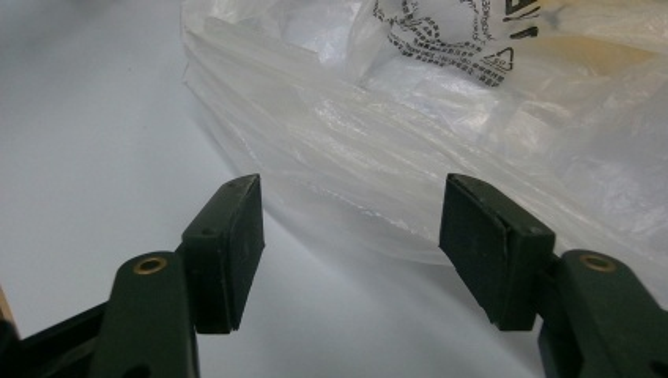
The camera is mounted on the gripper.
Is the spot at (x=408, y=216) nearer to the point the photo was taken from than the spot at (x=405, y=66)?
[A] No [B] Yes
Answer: [B]
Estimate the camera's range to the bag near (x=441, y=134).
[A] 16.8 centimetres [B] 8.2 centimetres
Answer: [A]
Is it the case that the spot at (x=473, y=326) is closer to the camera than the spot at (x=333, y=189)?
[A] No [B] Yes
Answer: [B]
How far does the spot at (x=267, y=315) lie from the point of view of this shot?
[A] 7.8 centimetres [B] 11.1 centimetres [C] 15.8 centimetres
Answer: [C]
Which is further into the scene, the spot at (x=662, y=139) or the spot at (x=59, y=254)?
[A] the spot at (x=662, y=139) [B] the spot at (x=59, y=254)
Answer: [B]
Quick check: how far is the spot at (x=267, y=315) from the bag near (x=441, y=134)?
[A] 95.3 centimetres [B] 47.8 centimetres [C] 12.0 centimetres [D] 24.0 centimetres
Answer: [C]
